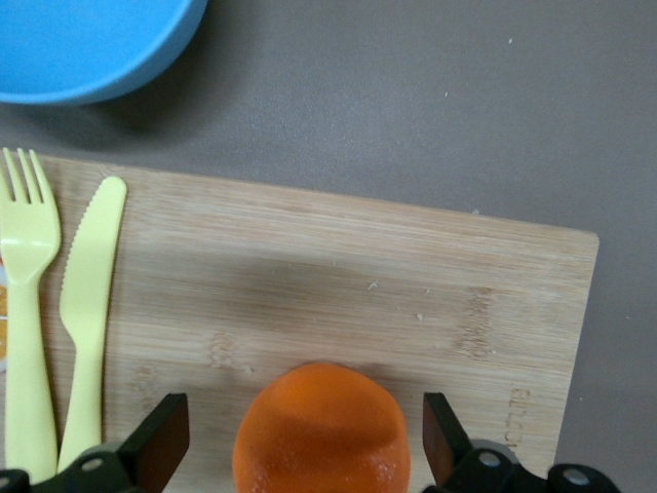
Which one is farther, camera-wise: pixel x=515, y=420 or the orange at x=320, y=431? Pixel x=515, y=420 sits farther back.
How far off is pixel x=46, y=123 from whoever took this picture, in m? It's roughly 0.188 m from the lens.
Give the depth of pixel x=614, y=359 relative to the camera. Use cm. Pixel x=614, y=359 sits about 21.9 cm away.
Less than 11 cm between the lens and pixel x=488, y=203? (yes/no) no
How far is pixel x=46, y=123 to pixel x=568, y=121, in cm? Around 25.9 cm.
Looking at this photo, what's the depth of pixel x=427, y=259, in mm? It's 193 mm away.
